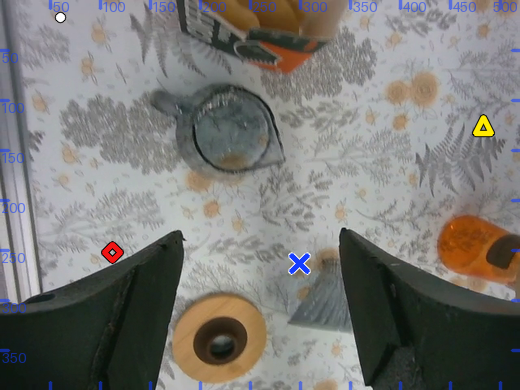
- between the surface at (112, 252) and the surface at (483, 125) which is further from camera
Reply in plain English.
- The more distant is the surface at (483, 125).
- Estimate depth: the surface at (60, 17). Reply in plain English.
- Estimated at 321 millimeters.
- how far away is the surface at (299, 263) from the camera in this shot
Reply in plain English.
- Its depth is about 425 millimeters.
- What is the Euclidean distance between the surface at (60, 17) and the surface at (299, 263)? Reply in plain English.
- About 388 millimeters.
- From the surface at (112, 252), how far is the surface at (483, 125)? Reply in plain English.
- Approximately 529 millimeters.
